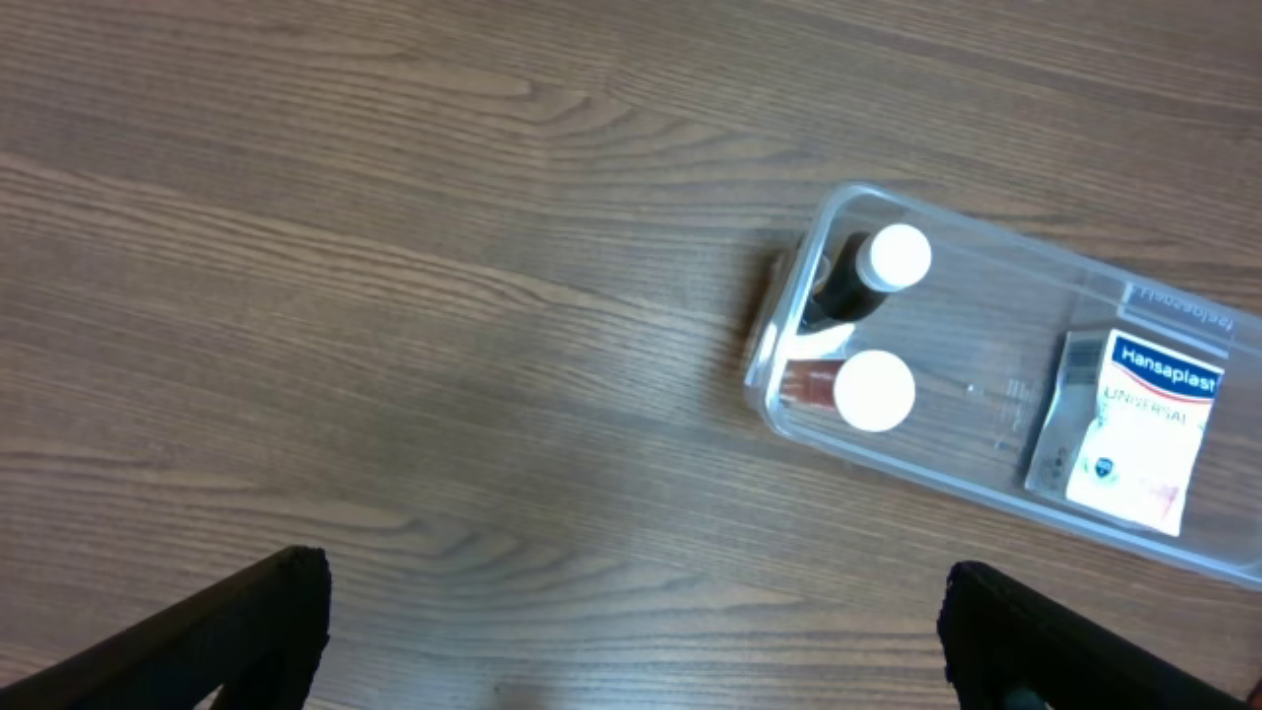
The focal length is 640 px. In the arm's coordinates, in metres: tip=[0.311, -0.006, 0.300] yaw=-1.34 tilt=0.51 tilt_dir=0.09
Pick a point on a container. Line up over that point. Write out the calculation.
Container: pixel (975, 326)
Going straight down, the gripper lands at: (593, 432)
Offset right in the image ≈ 0.250 m
Offset up in the image ≈ 0.071 m
Image right, in the arm's axes = (cos(yaw), sin(yaw)) = (cos(-1.34), sin(-1.34)) = (0.229, -0.973)
Image up, in the arm's axes = (-sin(yaw), cos(yaw)) = (0.973, 0.229)
Move = offset right × image right + offset up × image up = 0.250 × (0.229, -0.973) + 0.071 × (0.973, 0.229) = (0.126, -0.227) m
Goal = tip + move = (0.311, -0.006) + (0.126, -0.227) = (0.437, -0.233) m
Length of the move = √(0.126² + (-0.227)²) = 0.260 m
Lined up before moving (within 0.02 m)? 0.260 ≥ 0.02, so no
